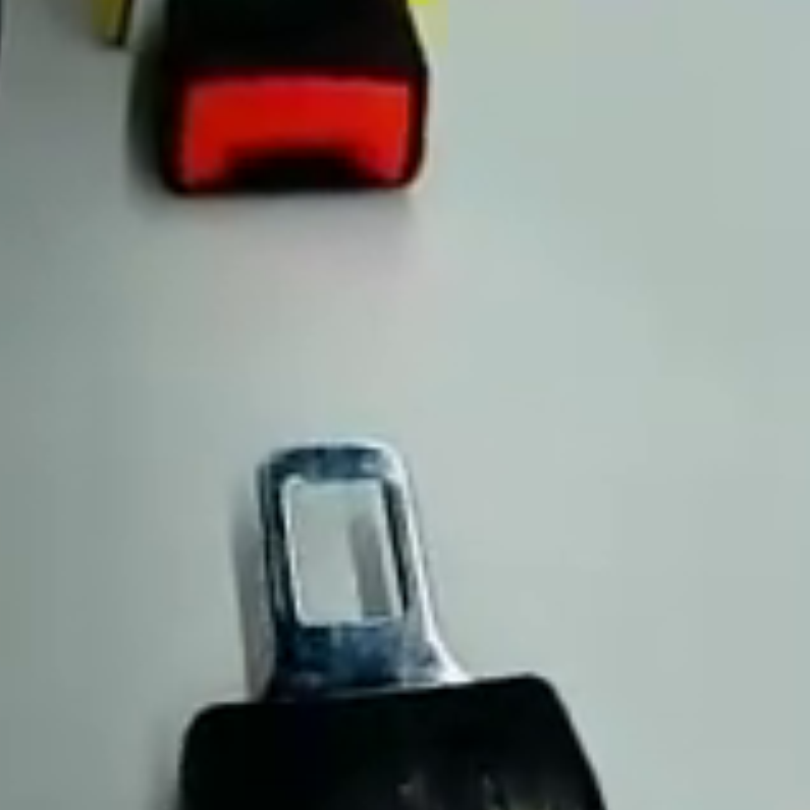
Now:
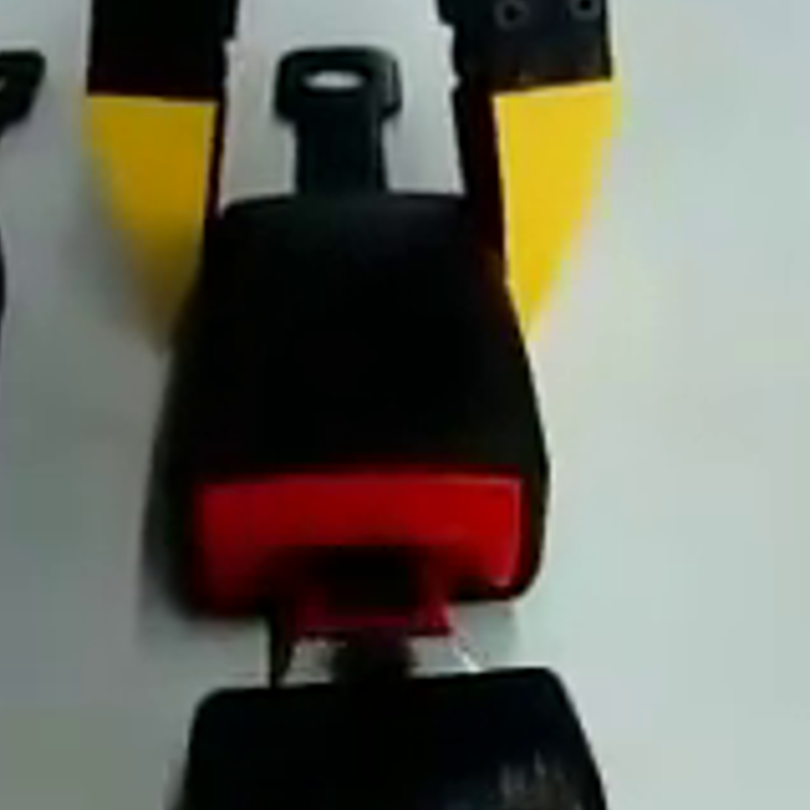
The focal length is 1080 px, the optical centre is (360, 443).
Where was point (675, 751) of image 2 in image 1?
[529, 281]
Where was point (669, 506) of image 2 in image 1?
[517, 141]
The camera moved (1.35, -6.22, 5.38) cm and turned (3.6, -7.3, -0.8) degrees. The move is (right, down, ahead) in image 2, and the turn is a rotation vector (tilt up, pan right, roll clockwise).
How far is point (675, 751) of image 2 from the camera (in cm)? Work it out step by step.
Match in image 1: (529, 281)
Lens distortion: too large to triangulate
Estimated depth ≈ 14.6 cm
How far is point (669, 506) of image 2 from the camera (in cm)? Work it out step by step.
Match in image 1: (517, 141)
Lens distortion: too large to triangulate
Estimated depth ≈ 17.3 cm
